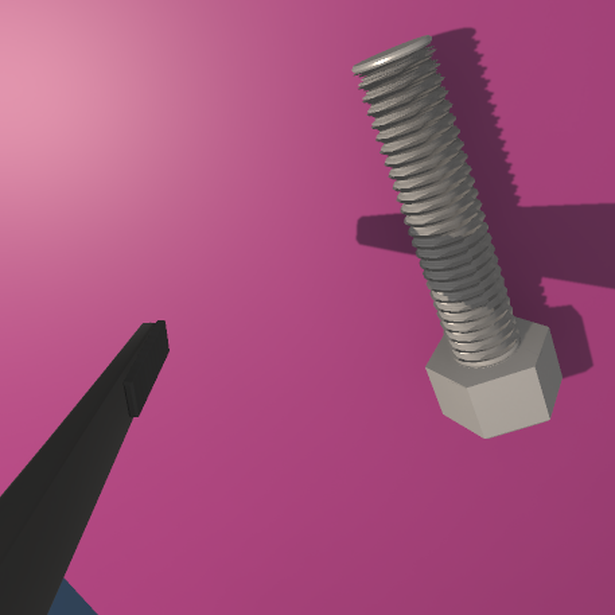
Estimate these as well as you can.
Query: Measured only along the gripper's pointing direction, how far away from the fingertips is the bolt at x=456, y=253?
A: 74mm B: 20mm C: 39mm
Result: C
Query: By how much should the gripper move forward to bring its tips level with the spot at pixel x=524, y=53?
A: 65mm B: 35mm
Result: A
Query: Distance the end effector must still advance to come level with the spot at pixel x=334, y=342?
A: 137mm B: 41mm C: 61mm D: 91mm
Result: C
